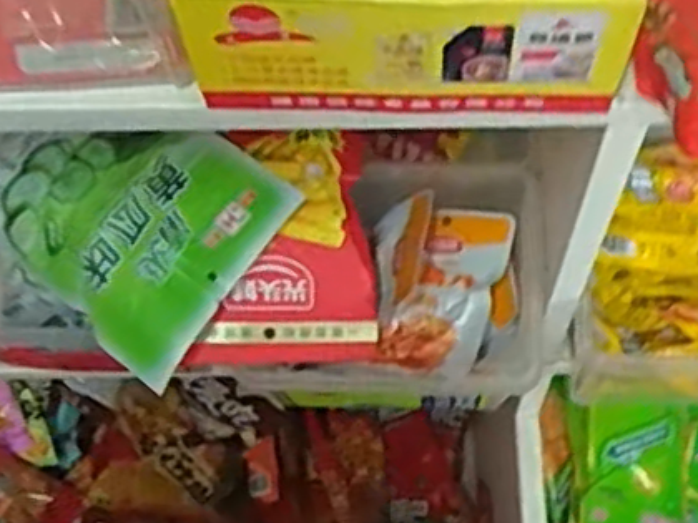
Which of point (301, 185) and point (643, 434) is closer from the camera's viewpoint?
point (301, 185)

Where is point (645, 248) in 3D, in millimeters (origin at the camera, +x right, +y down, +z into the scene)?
(210, -10, 685)

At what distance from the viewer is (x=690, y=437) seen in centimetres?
121.1

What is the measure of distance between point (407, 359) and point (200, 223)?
0.160 metres

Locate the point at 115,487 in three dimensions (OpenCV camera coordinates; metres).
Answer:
(-0.288, 0.279, 1.206)

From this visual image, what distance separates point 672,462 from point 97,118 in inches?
36.81

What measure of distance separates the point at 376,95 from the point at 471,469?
0.919 meters

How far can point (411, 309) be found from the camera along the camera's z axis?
0.658 m

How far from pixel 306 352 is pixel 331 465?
0.573 metres

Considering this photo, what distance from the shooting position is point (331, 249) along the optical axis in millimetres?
635

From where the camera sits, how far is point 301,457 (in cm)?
118.6

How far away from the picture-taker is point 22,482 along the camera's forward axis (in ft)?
3.982

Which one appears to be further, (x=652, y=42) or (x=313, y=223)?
(x=313, y=223)

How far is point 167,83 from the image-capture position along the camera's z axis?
46.4cm

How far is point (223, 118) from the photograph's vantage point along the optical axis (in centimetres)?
46.5

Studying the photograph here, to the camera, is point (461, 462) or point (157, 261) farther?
point (461, 462)

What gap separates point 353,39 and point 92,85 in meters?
0.143

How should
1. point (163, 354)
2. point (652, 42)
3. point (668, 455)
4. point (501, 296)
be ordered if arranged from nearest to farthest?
point (652, 42) < point (163, 354) < point (501, 296) < point (668, 455)

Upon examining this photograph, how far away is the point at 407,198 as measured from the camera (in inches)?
27.46

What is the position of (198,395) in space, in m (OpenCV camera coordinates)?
(-0.179, 0.161, 1.168)

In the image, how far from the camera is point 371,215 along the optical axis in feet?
2.320

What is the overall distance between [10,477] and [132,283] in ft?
2.316

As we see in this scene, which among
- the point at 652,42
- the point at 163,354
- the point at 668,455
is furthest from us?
the point at 668,455
